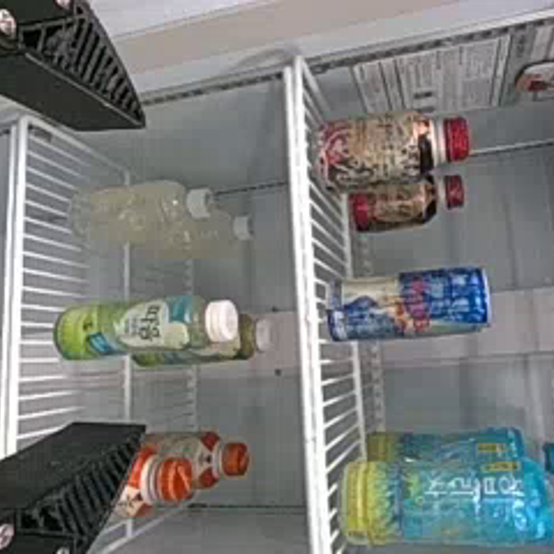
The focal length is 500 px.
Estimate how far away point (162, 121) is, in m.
0.531
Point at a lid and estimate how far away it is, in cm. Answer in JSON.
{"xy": [220, 310], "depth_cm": 47.4}
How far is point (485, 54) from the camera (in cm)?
45.4
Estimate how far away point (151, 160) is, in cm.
62.8
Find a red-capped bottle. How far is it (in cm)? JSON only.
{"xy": [393, 206], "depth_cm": 56.4}
